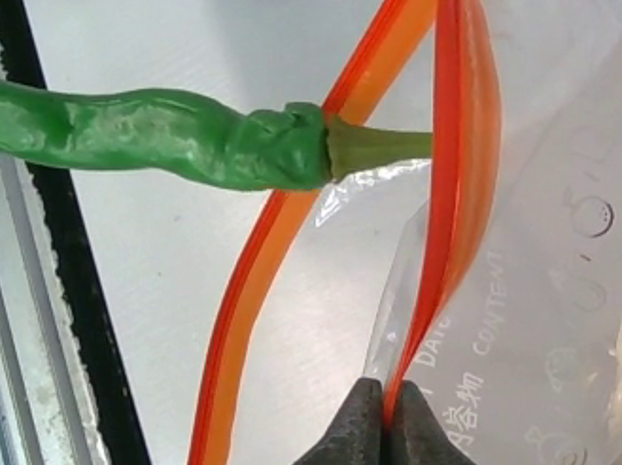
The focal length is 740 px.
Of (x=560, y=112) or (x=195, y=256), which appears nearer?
(x=560, y=112)

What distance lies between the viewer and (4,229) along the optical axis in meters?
0.409

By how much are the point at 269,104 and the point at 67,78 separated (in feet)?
0.412

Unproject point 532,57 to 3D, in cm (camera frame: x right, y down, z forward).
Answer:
(8.4, -6.7, 28.2)

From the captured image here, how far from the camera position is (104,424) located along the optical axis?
0.359m

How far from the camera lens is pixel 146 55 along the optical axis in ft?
1.252

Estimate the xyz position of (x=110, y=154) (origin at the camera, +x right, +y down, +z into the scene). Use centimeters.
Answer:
(-5.2, -2.0, 20.4)

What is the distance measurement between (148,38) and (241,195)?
9.9cm

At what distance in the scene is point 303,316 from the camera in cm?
31.7

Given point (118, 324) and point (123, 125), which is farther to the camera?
point (118, 324)

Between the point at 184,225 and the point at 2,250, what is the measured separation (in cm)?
11.6

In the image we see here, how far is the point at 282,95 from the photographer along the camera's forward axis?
340mm

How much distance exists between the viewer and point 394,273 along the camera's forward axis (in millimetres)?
299

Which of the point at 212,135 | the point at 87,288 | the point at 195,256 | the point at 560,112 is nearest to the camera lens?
the point at 212,135

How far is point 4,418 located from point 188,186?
15.6cm

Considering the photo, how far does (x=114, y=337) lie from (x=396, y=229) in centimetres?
15.3

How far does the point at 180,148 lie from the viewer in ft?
0.624

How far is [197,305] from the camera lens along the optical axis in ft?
1.128

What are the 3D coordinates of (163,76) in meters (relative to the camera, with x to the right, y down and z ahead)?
(-0.070, -0.074, 0.375)

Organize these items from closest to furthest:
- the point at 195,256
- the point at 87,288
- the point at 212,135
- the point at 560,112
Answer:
1. the point at 212,135
2. the point at 560,112
3. the point at 195,256
4. the point at 87,288

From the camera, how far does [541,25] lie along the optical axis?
284 millimetres

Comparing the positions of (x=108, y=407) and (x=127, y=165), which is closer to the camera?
(x=127, y=165)

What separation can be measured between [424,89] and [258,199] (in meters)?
0.088
